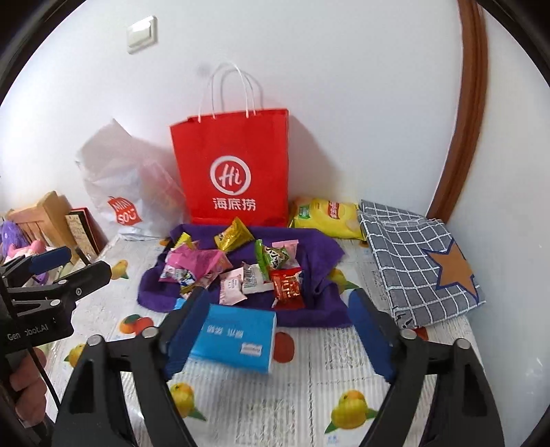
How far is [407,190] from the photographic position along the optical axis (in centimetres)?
51.5

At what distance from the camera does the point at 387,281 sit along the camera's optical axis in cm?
33.7

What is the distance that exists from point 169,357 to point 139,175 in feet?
1.430

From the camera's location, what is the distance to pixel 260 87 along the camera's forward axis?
1.214 feet

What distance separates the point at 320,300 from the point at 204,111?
45.6cm

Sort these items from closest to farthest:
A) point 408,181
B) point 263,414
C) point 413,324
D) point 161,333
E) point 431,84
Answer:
1. point 161,333
2. point 263,414
3. point 413,324
4. point 431,84
5. point 408,181

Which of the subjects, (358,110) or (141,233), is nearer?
(358,110)

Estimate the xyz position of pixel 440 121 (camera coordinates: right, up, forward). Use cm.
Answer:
(41.7, 29.3, 37.0)

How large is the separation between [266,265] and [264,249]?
0.092 feet

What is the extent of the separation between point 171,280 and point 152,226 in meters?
0.176

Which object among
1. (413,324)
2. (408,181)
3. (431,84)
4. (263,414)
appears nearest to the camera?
(263,414)

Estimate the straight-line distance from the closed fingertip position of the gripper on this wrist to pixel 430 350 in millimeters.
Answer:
93

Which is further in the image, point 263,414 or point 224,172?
point 224,172

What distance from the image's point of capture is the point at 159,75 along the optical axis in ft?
1.071

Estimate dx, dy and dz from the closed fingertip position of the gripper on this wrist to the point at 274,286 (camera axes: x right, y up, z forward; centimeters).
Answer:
(-0.8, -5.0, 21.2)

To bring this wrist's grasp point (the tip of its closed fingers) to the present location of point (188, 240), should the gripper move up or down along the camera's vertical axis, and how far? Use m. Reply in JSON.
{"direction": "up", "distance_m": 0.025}

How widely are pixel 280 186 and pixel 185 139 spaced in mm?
209

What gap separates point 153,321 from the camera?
0.310 metres

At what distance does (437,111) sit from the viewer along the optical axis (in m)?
0.355

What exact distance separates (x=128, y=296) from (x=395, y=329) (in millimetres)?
458

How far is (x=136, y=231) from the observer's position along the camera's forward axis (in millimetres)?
452

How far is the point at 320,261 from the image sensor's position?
397 mm

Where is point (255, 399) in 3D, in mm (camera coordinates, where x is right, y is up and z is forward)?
(-31, -224, 223)

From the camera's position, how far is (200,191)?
424 mm

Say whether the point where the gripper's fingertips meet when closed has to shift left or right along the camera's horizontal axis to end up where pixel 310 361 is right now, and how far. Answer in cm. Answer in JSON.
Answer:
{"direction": "right", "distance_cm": 4.5}

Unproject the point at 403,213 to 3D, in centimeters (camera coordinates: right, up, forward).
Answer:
(35.2, 5.8, 52.7)

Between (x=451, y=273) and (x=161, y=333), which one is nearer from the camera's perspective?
(x=161, y=333)
